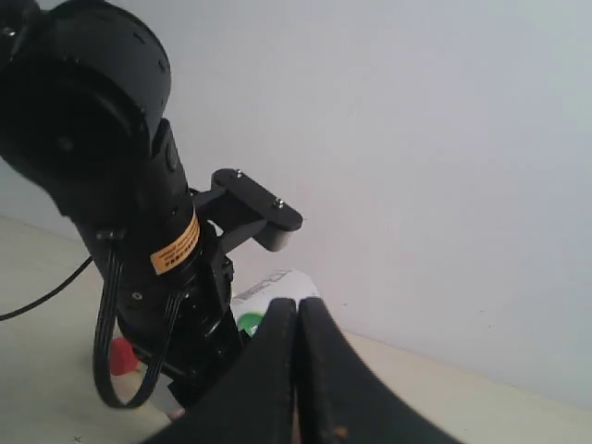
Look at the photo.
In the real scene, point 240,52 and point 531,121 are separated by 0.43 meters, point to point.
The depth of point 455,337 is 0.70 meters.
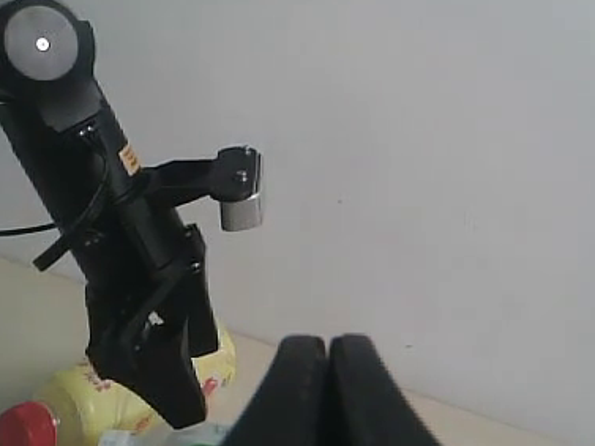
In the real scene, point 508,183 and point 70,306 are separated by 0.45 meters, point to point.
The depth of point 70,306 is 0.81 meters.
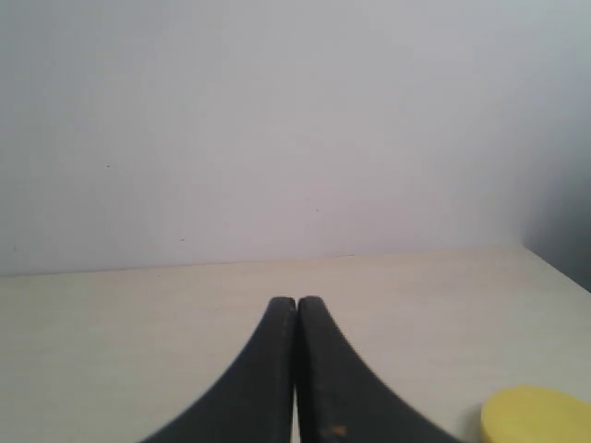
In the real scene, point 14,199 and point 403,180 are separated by 0.58 meters, point to point.
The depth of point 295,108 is 0.65 meters.
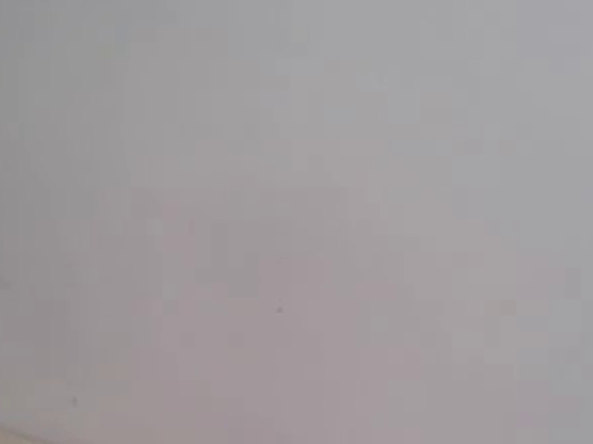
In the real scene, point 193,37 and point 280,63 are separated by 0.07 meters, point to point.
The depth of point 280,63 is 0.70 meters.
